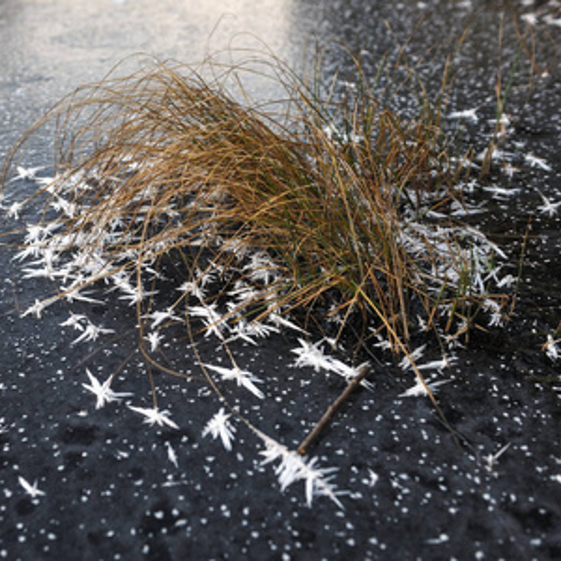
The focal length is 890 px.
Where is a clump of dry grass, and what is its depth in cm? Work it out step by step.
Pixel: (266, 193)
Edge pixels: (15, 148), (490, 245)
Size in the image = sqrt((490 - 15)**2 + (245 - 148)**2) = 485 px
True size ~ 48.0 cm
Distance = focal length * true size / size in the image = 890 * 48.0 / 485 = 88.1 cm
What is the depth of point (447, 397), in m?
0.745
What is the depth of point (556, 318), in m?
0.822
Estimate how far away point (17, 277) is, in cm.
91.7
